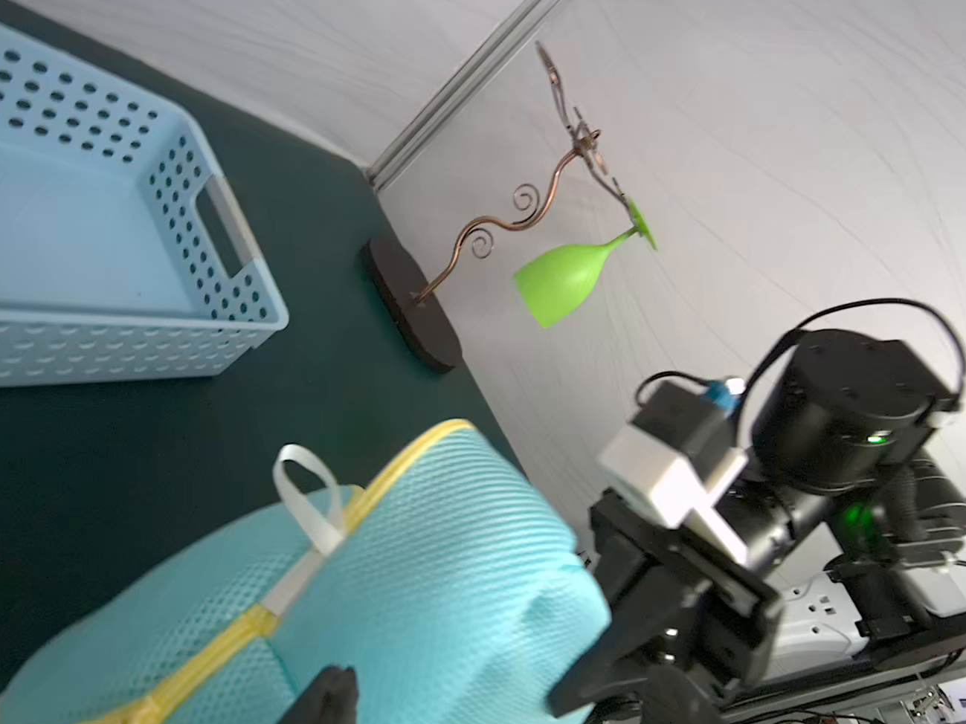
Compared with panning left, does panning the camera right carry more or less chance of the light blue perforated basket near (26, 240) blocking the middle of the view?
Answer: less
To group a napkin with the light blue perforated basket near (26, 240), which side of the photo, left or right, should it be placed on?
Answer: left
